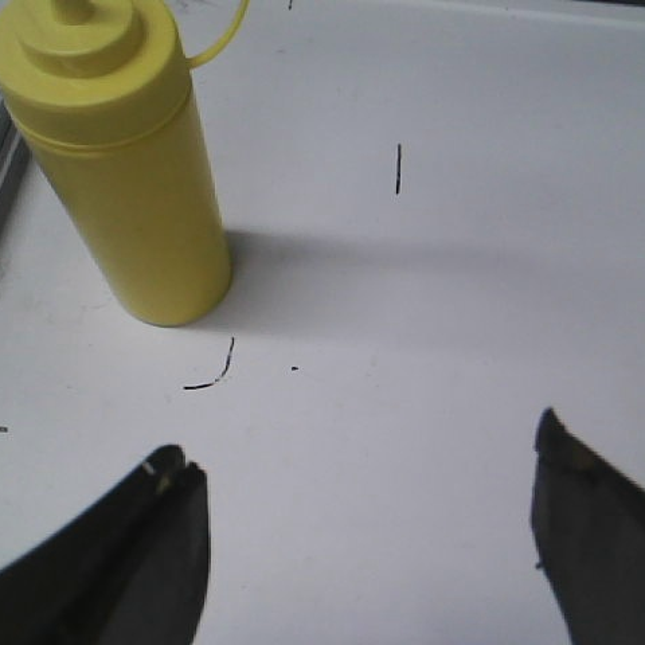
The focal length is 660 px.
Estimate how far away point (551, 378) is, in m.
0.355
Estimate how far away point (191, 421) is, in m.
0.333
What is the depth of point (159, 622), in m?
0.094
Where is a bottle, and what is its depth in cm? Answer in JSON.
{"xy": [93, 73], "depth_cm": 21.1}
